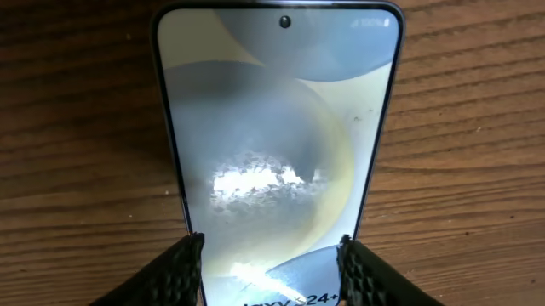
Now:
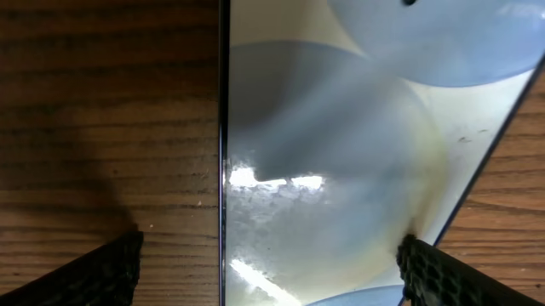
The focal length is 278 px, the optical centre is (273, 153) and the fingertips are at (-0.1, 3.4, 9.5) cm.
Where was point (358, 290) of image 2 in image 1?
[311, 251]
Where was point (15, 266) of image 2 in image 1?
[21, 263]
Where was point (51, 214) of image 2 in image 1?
[47, 215]
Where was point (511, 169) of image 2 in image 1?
[412, 138]
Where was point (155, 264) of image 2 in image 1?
[139, 249]
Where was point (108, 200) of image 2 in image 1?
[92, 198]
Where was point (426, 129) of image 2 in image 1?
[325, 114]
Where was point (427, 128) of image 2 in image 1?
[327, 113]
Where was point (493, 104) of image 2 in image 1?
[371, 90]
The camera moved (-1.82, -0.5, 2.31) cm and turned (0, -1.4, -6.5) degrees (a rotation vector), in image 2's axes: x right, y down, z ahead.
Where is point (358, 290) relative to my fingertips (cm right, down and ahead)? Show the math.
In image 1: (311, 251)
Lens distortion: small
Without the rotation = (311, 251) rotated by (0, 1.4, 6.5) degrees = (307, 255)
Shift in x = 307 - 358 = -51 px
Pixels from centre = 307 - 273 = 34 px
Depth = (focal length × move right - pixels from centre × move ahead) / shift = (278 × (-1.82) - 34 × 2.31) / (-51) = (-505.96 - 78.54) / (-51) = -584.5 / (-51) = 11.5 cm
Right of the camera = (x - centre x) × depth / focal length = (358 - 273) × 11.5 / 278 = 3.5 cm
Down from the camera = (y - centre y) × depth / focal length = (290 - 153) × 11.5 / 278 = 5.7 cm
From the fingertips = (right, down, depth) - fingertips = (3.5, 5.7, 11.5) - (-0.1, 3.4, 9.5) = (3.6, 2.3, 2.0) cm
Is that point where the fingertips would close? no
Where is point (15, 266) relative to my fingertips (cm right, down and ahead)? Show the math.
In image 1: (21, 263)
Lens distortion: small
Without the rotation = (21, 263) rotated by (0, 1.4, 6.5) degrees = (23, 232)
Shift in y = 232 - 266 = -34 px
Pixels from centre = 232 - 153 = 79 px
Depth = (focal length × move down - pixels from centre × move ahead) / shift = (278 × (-0.5) - 79 × 2.31) / (-34) = (-139 - 182.49) / (-34) = -321.49 / (-34) = 9.5 cm
Right of the camera ≈ -9.0 cm
Down from the camera ≈ 3.9 cm
From the fingertips = (right, down, depth) - fingertips = (-9.0, 3.9, 9.5) - (-0.1, 3.4, 9.5) = (-8.9, 0.5, 0.0) cm
Is that point where the fingertips would close? no
